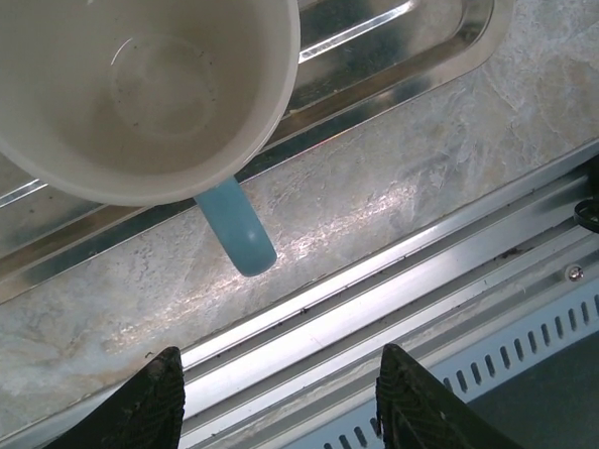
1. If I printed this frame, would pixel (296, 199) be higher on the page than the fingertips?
yes
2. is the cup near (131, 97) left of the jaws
yes
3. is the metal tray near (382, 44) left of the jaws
no
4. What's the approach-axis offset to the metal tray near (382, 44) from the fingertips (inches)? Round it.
6 in
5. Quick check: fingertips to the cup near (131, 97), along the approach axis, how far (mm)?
126 mm
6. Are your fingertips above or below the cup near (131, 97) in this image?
below
